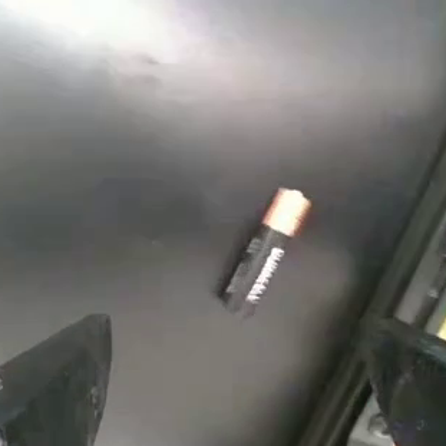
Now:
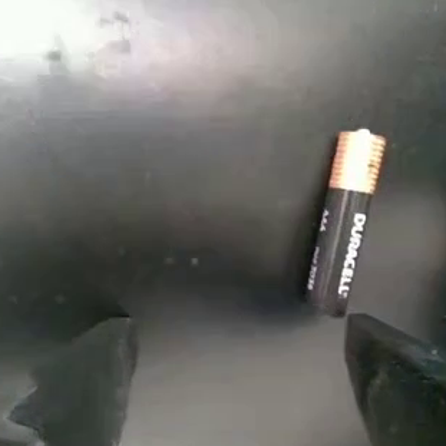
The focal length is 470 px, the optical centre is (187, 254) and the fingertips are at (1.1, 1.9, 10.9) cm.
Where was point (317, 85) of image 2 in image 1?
[275, 150]
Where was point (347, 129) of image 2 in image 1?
[285, 187]
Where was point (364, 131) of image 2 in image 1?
[297, 192]
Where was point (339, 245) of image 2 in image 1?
[257, 266]
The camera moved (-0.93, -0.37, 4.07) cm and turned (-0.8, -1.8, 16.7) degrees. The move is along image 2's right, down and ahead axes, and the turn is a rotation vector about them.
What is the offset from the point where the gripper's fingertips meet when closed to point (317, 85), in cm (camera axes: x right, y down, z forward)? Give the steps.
In image 1: (275, 150)
Lens distortion: small
With the camera's turn undone = (275, 150) rotated by (0.8, 1.8, -16.7) degrees = (256, 119)
Shift in x = 256 - 317 = -61 px
Pixels from centre = 256 - 187 = 69 px
Depth = (focal length * move right - pixels from centre * move ahead) / shift = (470 * (-0.93) - 69 * 4.07) / (-61) = (-437.1 - 280.83) / (-61) = -717.93 / (-61) = 11.8 cm
Right of the camera = (x - centre x) * depth / focal length = (317 - 187) * 11.8 / 470 = 3.3 cm
Down from the camera = (y - centre y) * depth / focal length = (85 - 254) * 11.8 / 470 = -4.2 cm
Offset = (right, down, depth) - fingertips = (3.3, -4.2, 11.8) - (1.1, 1.9, 10.9) = (2.2, -6.1, 0.9) cm
Would closing now pinch that exact spot? no
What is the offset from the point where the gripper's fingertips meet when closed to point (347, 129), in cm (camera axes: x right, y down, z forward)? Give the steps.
In image 1: (285, 187)
Lens distortion: small
With the camera's turn undone = (285, 187) rotated by (0.8, 1.8, -16.7) degrees = (276, 152)
Shift in x = 276 - 347 = -71 px
Pixels from centre = 276 - 187 = 89 px
Depth = (focal length * move right - pixels from centre * move ahead) / shift = (470 * (-0.93) - 89 * 4.07) / (-71) = (-437.1 - 362.23) / (-71) = -799.33 / (-71) = 11.3 cm
Right of the camera = (x - centre x) * depth / focal length = (347 - 187) * 11.3 / 470 = 3.8 cm
Down from the camera = (y - centre y) * depth / focal length = (129 - 254) * 11.3 / 470 = -3.0 cm
Offset = (right, down, depth) - fingertips = (3.8, -3.0, 11.3) - (1.1, 1.9, 10.9) = (2.7, -4.9, 0.4) cm
Would closing now pinch that exact spot? no
